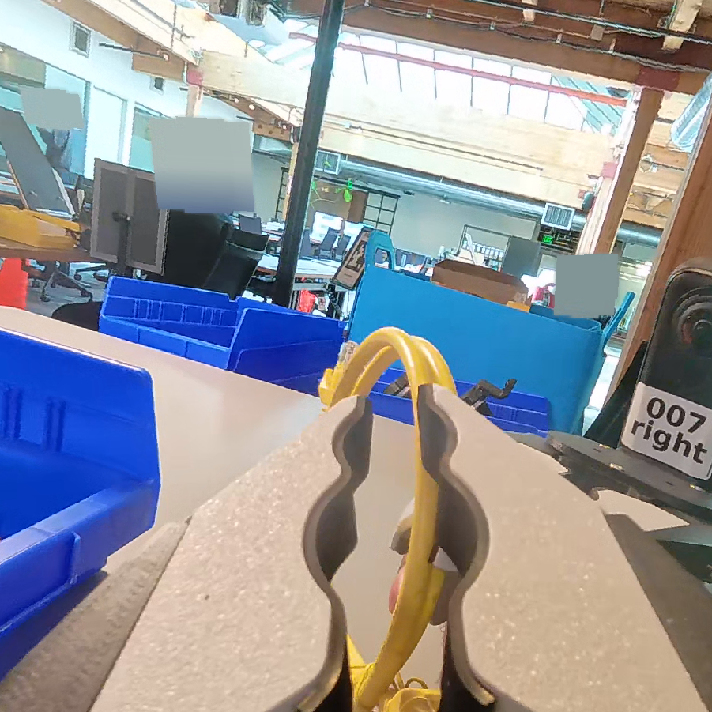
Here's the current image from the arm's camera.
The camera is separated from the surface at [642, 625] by seven centimetres.
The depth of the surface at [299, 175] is one hundred sixty-nine centimetres.
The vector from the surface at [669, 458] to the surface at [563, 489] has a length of nineteen centimetres.
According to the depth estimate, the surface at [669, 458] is twenty-five centimetres from the camera.
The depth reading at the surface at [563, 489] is ten centimetres.
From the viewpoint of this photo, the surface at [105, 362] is thirty-one centimetres away.
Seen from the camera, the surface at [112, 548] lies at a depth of twenty-eight centimetres.
